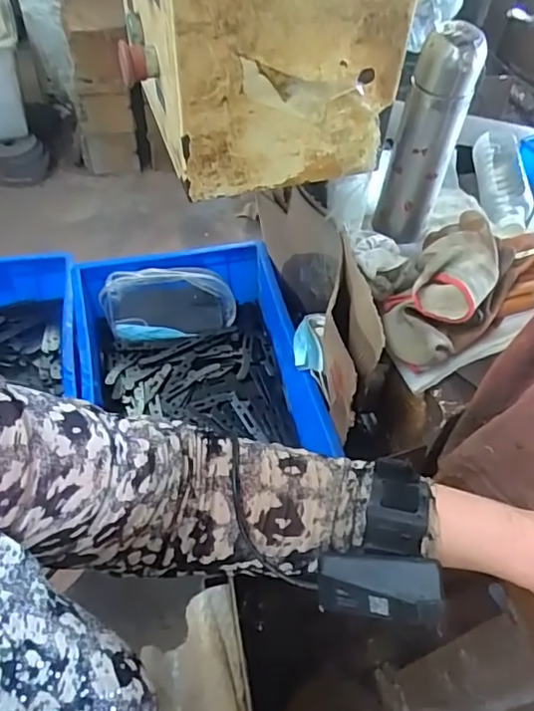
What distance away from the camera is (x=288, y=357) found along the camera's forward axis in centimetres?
82.6

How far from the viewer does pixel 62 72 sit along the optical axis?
2.456 metres

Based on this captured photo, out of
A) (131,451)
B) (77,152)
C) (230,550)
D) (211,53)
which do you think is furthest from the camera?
(77,152)

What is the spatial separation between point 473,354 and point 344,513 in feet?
1.022

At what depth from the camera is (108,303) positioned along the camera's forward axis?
0.893 metres

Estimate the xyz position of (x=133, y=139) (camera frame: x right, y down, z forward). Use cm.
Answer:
(-50.4, -81.8, 215.4)

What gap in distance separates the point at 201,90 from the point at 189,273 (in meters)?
0.434

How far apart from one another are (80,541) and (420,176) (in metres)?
0.541

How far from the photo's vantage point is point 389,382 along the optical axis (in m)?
0.681

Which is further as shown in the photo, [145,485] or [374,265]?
[374,265]

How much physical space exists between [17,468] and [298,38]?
1.256 ft

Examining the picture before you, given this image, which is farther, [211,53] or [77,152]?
[77,152]

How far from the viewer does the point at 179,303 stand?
916mm

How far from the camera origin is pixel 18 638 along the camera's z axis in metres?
0.234

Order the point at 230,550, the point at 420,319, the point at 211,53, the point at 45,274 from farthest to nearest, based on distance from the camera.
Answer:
the point at 45,274
the point at 420,319
the point at 211,53
the point at 230,550

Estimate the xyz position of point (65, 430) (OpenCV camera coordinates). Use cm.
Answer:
(-10.3, 3.8, 28.9)

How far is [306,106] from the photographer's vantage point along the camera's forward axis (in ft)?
1.642

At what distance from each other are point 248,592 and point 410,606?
15.92 inches

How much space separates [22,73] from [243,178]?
2312mm

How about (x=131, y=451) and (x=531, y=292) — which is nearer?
(x=131, y=451)

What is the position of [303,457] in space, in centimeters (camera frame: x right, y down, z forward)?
(2.3, 6.6, 36.5)

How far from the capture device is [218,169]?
1.701 feet

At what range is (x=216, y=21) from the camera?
421 millimetres
